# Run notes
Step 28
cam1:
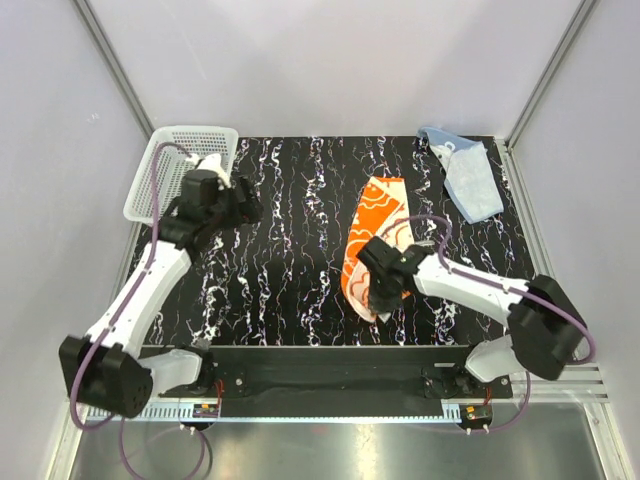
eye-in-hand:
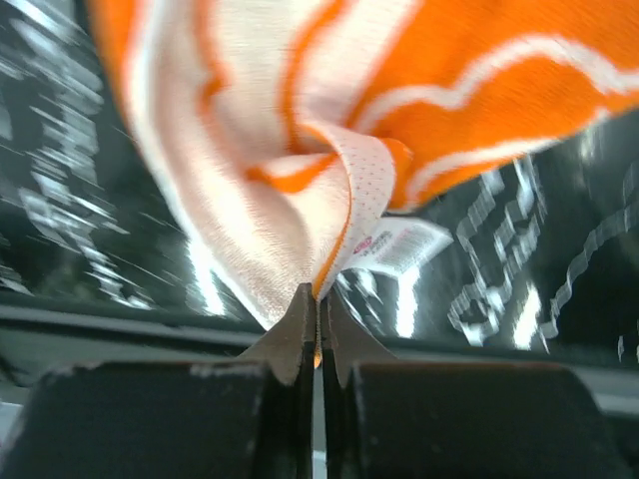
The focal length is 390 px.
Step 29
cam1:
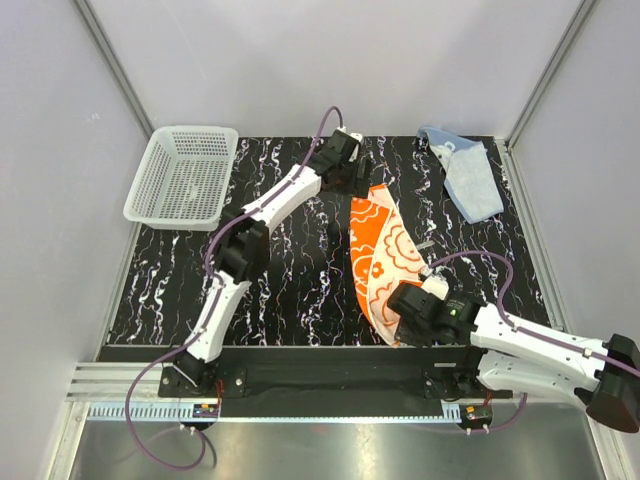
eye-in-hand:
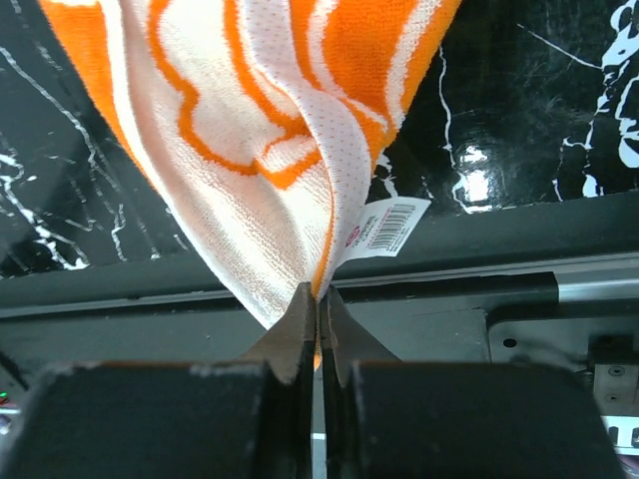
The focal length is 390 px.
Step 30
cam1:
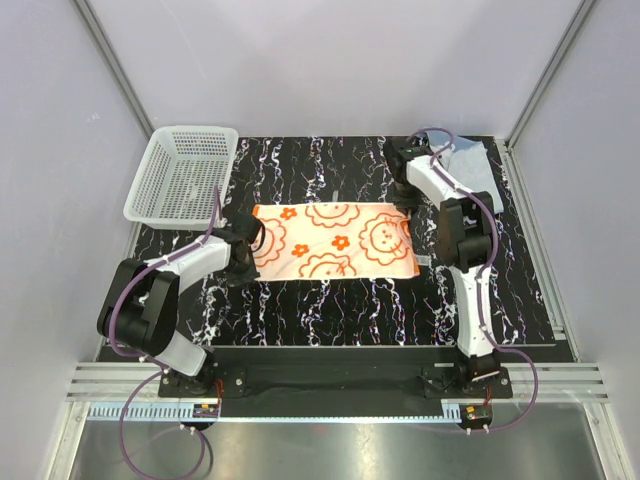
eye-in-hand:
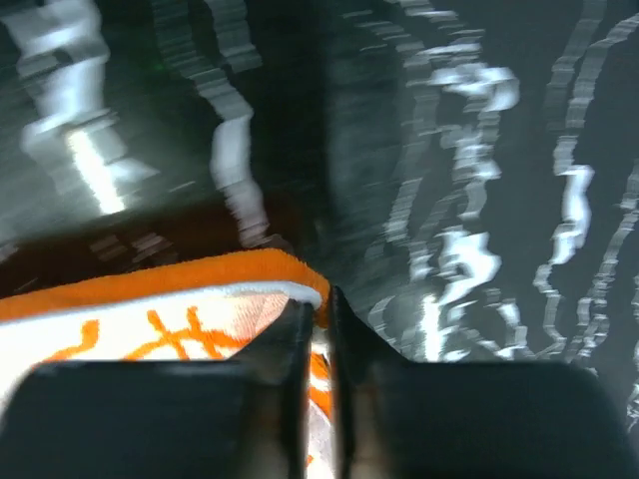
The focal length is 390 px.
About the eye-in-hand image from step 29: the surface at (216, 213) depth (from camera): 6.1 inches.
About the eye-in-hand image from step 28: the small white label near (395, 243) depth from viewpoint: 7.2 inches.
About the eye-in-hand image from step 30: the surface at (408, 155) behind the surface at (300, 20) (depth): 1.2 inches.
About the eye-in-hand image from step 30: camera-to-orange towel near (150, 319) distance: 5.3 inches.
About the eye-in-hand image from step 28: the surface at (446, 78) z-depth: 5.3 inches.
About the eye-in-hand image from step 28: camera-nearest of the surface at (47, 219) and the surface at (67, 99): The surface at (67, 99).
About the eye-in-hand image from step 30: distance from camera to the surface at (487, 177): 6.3 inches.
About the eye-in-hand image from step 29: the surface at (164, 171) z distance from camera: 6.1 inches.
